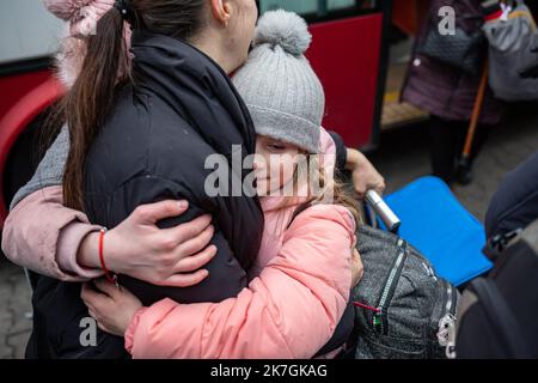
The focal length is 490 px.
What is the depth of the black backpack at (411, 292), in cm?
138.4
